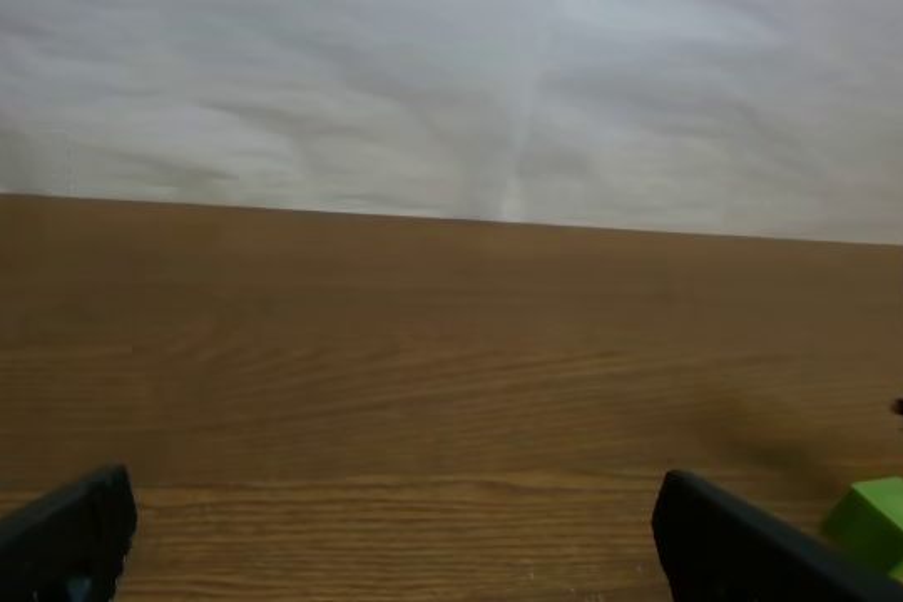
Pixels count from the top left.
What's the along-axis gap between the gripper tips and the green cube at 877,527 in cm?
13.8cm
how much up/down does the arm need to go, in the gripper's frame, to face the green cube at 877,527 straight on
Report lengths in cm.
down: 15.8cm
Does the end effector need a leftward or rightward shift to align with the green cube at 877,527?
right
